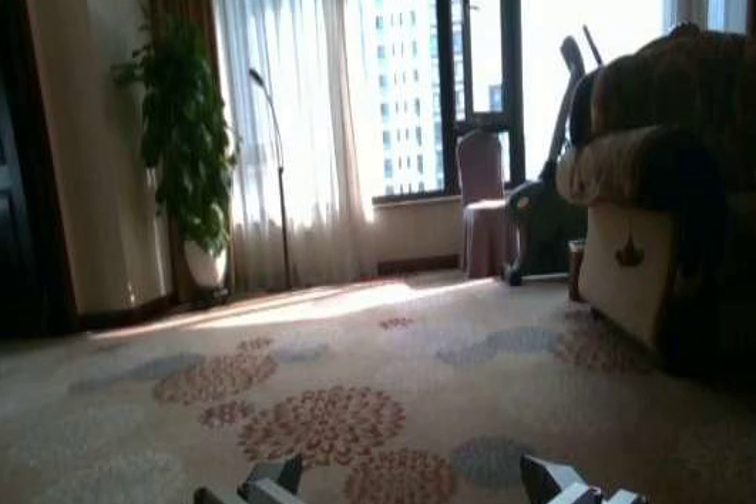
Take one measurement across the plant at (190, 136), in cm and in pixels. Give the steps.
True size ≈ 62.7 cm
Opposite edges: (142, 153), (225, 125)
Size in the image = √((225 - 142)² + (153 - 125)²) = 88 px
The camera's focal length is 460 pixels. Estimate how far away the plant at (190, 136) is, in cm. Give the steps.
Distance = focal length · true size / size in the image = 460 · 62.7 / 88 = 327.8 cm
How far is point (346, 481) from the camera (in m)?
1.26
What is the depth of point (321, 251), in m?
4.23
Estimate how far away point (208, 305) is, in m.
3.78
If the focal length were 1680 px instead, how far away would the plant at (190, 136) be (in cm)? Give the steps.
Distance = focal length · true size / size in the image = 1680 · 62.7 / 88 = 1197.0 cm
